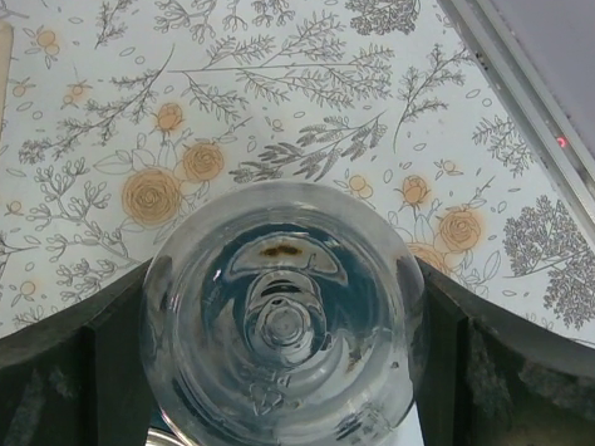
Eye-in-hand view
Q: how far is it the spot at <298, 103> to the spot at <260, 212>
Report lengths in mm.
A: Roughly 239 mm in a straight line.
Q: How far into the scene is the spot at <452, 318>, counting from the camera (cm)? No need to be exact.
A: Around 10 cm.
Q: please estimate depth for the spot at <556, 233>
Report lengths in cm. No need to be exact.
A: The spot at <556, 233> sits about 33 cm away.
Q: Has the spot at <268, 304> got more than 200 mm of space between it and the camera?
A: no
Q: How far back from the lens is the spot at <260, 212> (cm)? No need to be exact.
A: Roughly 11 cm from the viewpoint.
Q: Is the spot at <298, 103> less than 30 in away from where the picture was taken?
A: yes
